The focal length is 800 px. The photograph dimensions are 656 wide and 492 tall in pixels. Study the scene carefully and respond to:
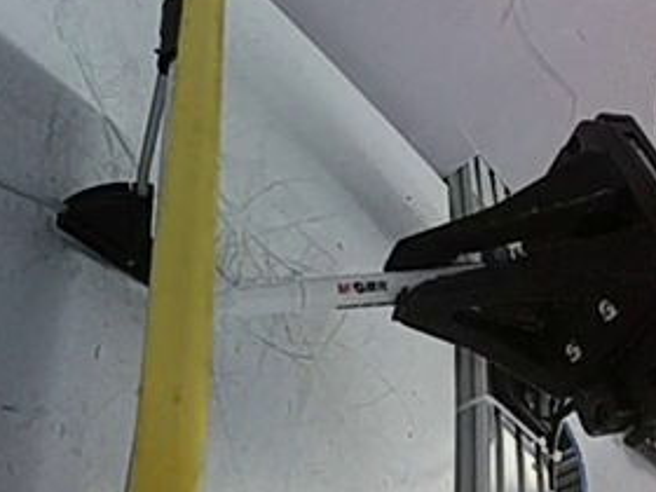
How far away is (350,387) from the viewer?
0.451 meters

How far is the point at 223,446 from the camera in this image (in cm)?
34.7

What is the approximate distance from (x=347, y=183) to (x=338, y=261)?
3.63 inches

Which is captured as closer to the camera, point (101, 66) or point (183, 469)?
point (183, 469)

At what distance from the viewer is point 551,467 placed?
0.586 metres

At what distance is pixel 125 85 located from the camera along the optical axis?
1.397 feet

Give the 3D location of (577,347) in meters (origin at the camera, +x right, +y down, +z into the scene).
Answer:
(0.081, 0.033, 0.249)

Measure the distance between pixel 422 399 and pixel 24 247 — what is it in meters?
0.289

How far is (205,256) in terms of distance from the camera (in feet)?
0.251

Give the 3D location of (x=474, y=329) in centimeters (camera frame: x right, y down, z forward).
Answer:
(4.5, 2.5, 24.0)

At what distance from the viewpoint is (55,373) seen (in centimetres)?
29.3

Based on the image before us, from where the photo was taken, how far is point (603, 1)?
2.197 feet

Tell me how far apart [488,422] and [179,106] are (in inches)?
19.28

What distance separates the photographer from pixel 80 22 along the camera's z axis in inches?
16.68

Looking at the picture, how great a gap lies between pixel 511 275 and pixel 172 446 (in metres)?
0.177

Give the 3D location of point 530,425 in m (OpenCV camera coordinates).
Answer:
(0.155, 0.135, 0.585)

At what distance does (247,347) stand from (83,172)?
0.389 feet

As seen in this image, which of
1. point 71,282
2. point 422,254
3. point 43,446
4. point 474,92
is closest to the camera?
point 422,254

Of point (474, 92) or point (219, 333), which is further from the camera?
point (474, 92)

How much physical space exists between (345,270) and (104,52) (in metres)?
0.205

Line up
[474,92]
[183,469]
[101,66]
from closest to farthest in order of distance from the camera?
1. [183,469]
2. [101,66]
3. [474,92]

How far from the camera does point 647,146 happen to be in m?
0.267
